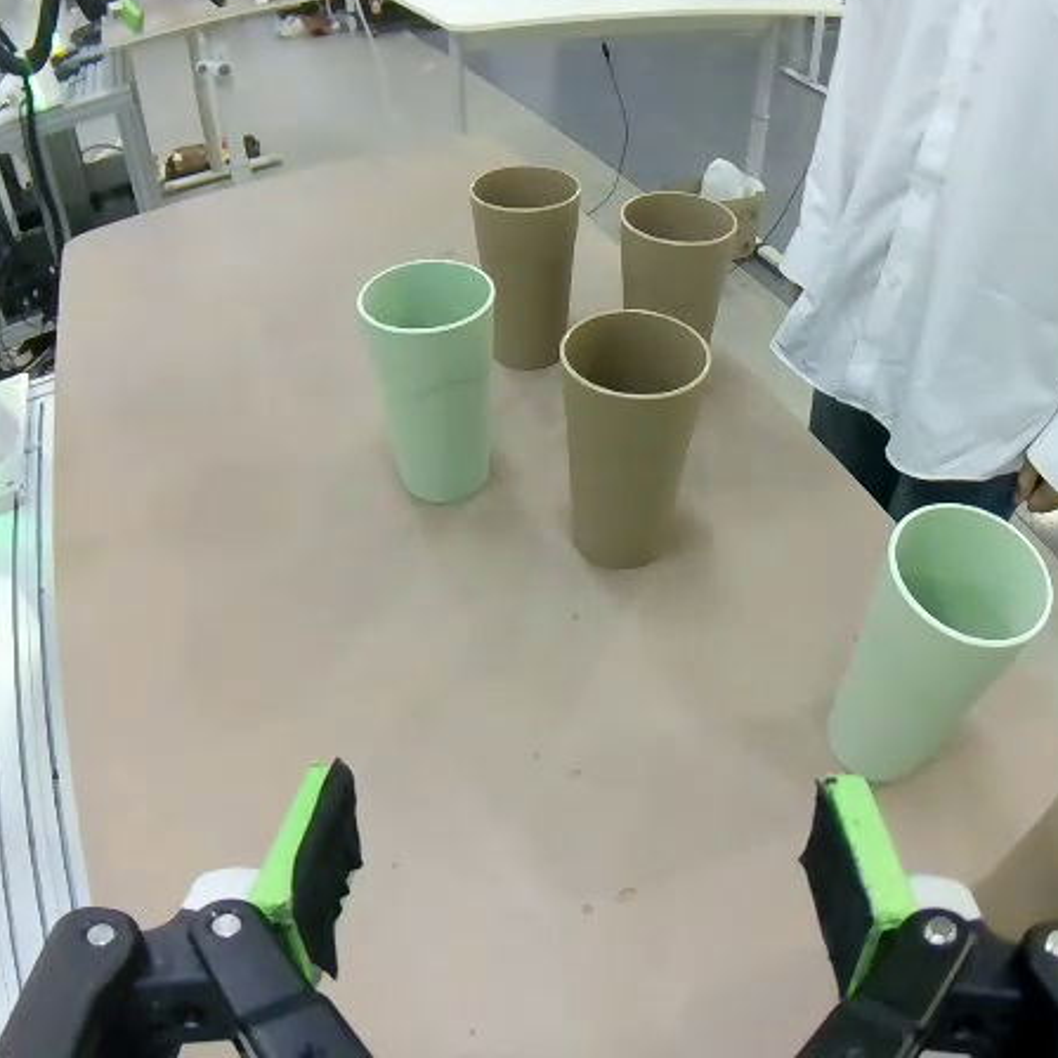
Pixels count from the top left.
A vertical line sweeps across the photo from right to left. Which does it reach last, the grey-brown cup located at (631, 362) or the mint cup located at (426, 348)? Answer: the mint cup
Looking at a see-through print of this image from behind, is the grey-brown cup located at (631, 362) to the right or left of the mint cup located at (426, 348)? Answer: left
